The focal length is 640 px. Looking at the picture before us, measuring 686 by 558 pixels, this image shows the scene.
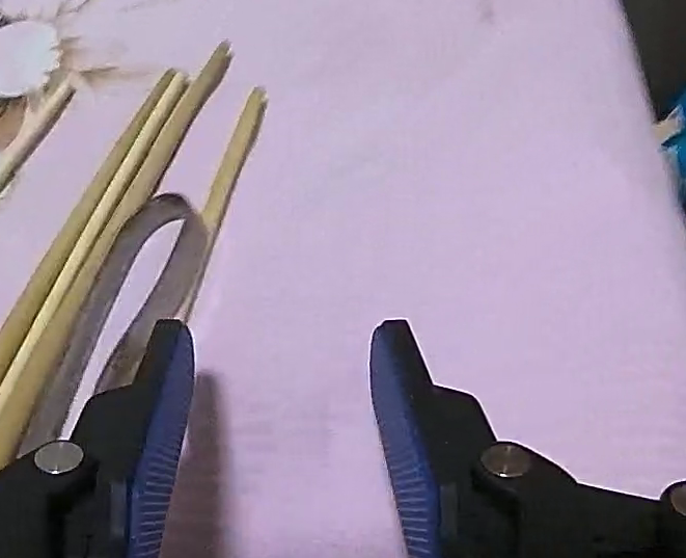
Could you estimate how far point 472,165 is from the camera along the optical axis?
18.9 cm

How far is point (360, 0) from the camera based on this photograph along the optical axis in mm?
248

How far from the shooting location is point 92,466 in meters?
0.080

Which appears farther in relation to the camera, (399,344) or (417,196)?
(417,196)

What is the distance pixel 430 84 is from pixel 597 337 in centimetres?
10.6

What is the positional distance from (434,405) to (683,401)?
8.4cm

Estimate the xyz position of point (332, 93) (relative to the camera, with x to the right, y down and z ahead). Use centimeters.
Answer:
(-0.3, -6.2, 20.9)

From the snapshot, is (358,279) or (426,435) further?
(358,279)

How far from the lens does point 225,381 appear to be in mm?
146

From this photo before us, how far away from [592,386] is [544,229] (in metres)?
0.049

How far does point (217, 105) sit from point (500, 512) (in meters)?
0.166

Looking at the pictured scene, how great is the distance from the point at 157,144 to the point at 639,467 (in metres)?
0.166

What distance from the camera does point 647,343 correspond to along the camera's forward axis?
5.98 inches

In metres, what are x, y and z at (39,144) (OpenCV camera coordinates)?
(-0.101, -0.043, 0.193)

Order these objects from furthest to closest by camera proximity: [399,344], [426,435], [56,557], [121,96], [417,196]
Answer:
[121,96] → [417,196] → [399,344] → [426,435] → [56,557]

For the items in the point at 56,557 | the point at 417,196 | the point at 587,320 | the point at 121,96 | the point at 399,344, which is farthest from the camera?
the point at 121,96

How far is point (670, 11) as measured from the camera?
0.983 meters

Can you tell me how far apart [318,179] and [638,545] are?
0.138 metres

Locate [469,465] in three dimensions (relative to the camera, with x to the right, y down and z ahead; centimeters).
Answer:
(1.8, 2.7, 8.7)

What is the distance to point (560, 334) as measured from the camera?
0.154 metres

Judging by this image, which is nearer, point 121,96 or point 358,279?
point 358,279

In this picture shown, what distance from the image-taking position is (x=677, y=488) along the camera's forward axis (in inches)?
3.06

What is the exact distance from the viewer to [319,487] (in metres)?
0.132
